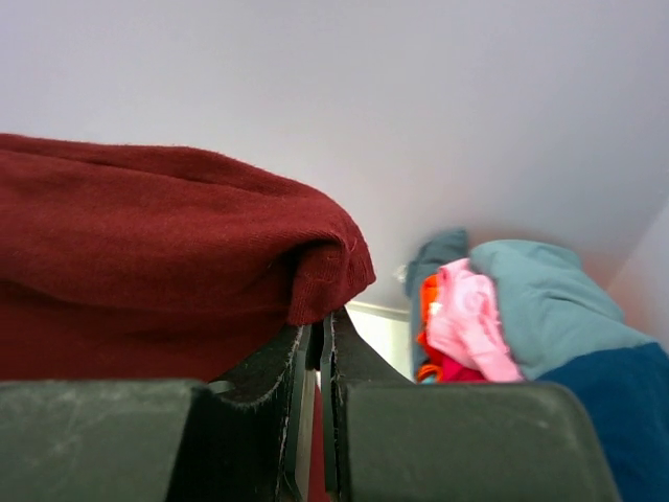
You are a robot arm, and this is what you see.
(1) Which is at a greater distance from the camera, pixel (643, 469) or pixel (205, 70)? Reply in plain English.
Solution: In terms of distance to the camera, between pixel (643, 469) and pixel (205, 70) the larger belongs to pixel (205, 70).
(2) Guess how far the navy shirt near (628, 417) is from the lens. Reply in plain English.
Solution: From the lens, the navy shirt near (628, 417) is about 440mm away.
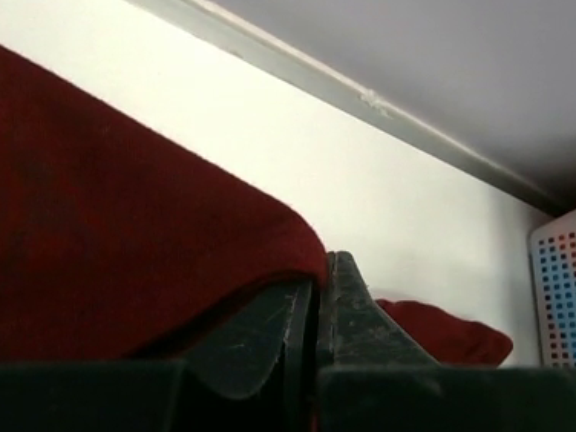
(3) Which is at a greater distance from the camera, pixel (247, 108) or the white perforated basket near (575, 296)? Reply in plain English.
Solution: In terms of distance to the camera, between pixel (247, 108) and the white perforated basket near (575, 296) the larger belongs to the white perforated basket near (575, 296).
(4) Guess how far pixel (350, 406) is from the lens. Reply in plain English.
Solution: From the lens, pixel (350, 406) is about 32mm away.
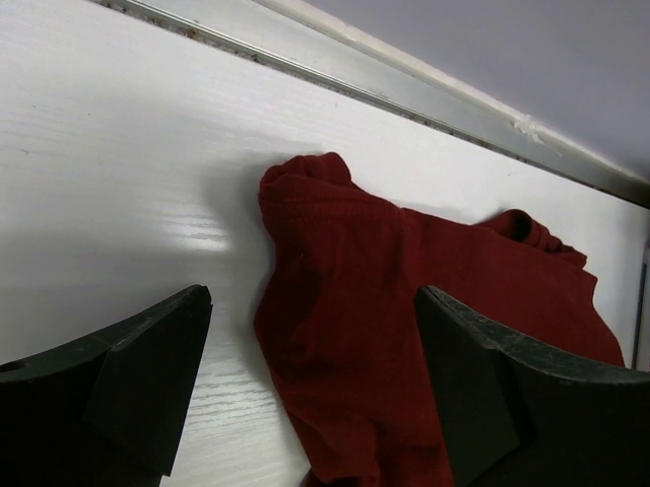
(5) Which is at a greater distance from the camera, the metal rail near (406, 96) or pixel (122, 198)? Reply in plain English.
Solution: In terms of distance to the camera, between the metal rail near (406, 96) and pixel (122, 198) the larger belongs to the metal rail near (406, 96).
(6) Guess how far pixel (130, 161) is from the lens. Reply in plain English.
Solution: From the lens, pixel (130, 161) is about 135mm away.
